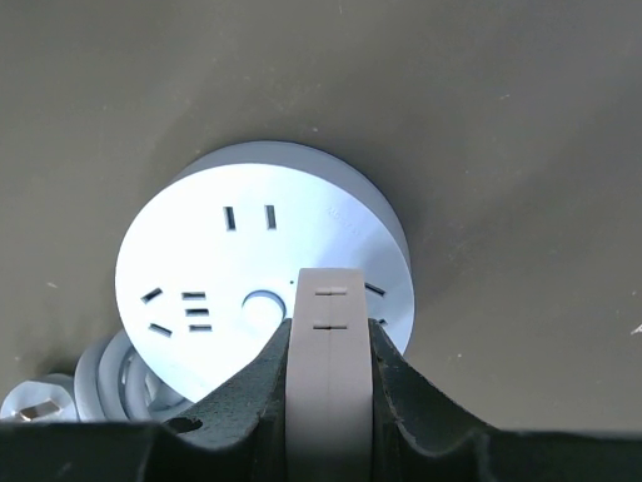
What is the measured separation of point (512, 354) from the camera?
0.641 feet

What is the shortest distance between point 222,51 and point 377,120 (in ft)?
0.177

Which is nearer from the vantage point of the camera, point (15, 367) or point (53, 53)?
point (53, 53)

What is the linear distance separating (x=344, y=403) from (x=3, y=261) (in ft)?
0.608

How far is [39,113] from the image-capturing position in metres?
0.176

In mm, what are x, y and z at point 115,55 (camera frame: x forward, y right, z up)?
(164, -66, 60)

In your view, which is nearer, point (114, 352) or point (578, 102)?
point (578, 102)

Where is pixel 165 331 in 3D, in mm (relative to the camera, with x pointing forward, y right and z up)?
(171, -54, -31)

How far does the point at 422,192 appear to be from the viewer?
0.558 ft

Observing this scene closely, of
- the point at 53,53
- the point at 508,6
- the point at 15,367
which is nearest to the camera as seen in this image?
the point at 508,6

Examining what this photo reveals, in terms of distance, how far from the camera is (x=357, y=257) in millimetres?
152

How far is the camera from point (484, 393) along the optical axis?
20.6 cm

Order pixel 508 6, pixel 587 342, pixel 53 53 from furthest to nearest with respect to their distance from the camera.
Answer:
pixel 587 342
pixel 53 53
pixel 508 6

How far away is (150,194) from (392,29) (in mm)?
103

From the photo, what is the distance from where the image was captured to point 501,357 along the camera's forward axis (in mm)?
196

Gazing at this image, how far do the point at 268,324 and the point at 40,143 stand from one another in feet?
0.347

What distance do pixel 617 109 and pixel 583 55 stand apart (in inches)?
0.82

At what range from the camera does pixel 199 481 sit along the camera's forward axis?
31 mm

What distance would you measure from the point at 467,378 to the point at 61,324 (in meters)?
0.179

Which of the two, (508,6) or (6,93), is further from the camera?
(6,93)

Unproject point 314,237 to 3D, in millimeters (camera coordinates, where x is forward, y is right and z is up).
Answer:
(150, -2, 1)

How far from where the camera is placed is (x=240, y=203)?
149 mm

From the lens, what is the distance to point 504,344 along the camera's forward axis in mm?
194
